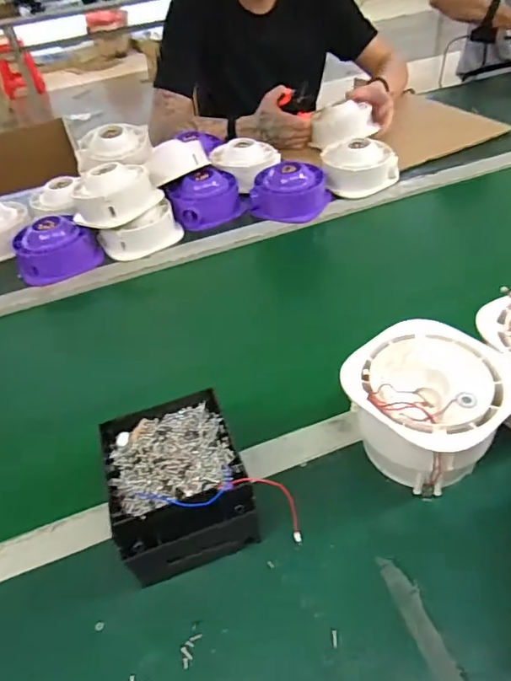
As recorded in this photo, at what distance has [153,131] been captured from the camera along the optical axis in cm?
118.5

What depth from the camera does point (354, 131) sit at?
3.337ft

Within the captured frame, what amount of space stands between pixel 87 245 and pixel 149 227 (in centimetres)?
10.8

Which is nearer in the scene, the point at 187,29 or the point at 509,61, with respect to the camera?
the point at 187,29

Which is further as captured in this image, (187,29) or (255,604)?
(187,29)

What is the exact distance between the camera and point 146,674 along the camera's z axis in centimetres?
38.3

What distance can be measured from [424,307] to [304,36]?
0.781 meters

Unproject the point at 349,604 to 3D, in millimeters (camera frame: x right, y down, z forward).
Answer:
(77, 217, 403)

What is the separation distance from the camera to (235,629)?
401 millimetres

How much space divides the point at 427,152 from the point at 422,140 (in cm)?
6.0

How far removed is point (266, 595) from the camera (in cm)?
41.4

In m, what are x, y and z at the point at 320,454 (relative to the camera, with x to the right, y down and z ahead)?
(0.068, 0.120, 0.513)

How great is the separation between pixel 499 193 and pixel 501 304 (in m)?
0.643

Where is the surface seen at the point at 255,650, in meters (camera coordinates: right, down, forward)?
(0.000, 0.247, 0.390)

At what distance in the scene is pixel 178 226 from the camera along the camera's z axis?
2.880 ft

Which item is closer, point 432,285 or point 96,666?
point 96,666

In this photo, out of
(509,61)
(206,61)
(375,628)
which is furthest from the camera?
(509,61)

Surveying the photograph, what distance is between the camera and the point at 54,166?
190.7cm

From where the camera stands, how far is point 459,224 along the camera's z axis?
41.80 inches

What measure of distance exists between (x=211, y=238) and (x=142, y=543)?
23.18 inches

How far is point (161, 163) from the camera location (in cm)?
86.6

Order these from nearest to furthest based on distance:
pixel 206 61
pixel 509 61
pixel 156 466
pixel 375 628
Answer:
pixel 375 628, pixel 156 466, pixel 206 61, pixel 509 61

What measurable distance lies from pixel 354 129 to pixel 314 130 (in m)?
0.084
